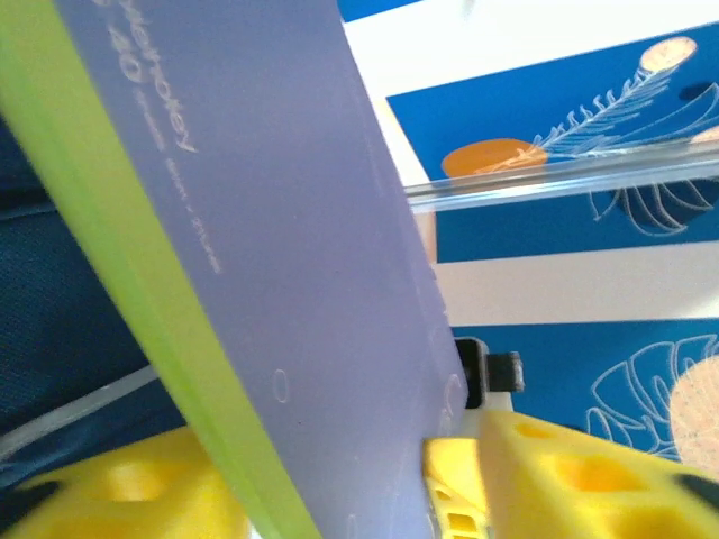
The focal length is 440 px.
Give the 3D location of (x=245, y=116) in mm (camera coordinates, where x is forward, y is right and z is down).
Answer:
(87, -23, -30)

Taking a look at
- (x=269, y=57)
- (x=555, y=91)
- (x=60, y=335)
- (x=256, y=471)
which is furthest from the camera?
(x=555, y=91)

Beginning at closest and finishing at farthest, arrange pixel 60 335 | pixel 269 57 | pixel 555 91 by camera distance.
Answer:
pixel 269 57
pixel 60 335
pixel 555 91

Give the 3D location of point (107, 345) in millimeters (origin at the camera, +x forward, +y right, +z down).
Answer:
(227, -131, 40)

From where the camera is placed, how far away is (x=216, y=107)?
0.077 m

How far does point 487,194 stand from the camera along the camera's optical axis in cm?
75.1

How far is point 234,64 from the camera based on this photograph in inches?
3.40

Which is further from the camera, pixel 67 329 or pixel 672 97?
pixel 672 97

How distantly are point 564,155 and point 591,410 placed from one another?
1.262 ft

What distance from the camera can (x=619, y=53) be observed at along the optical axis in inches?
18.50

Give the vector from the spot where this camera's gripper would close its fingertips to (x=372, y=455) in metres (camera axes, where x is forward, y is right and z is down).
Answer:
(0.024, 0.002, 0.015)

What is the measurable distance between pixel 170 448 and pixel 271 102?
2.86 inches

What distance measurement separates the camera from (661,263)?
648 mm

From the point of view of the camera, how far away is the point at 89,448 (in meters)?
0.213

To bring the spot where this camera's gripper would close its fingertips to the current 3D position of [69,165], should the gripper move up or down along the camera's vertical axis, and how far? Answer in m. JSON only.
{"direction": "up", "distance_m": 0.046}

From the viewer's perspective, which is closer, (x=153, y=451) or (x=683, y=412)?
(x=153, y=451)

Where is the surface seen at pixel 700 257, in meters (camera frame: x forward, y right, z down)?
(0.631, 0.491, -0.016)

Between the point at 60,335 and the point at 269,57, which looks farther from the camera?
the point at 60,335

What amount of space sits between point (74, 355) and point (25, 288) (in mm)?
39

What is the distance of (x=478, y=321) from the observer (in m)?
0.726

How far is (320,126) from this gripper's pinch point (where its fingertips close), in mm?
81

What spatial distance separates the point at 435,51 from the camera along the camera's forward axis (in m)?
0.472

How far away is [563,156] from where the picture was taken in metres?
0.680

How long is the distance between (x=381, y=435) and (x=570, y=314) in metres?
0.639

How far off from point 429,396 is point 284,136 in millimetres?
123

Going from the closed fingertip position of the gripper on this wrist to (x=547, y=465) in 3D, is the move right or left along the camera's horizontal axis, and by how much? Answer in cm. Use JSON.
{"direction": "right", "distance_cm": 2.7}

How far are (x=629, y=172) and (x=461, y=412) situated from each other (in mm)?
606
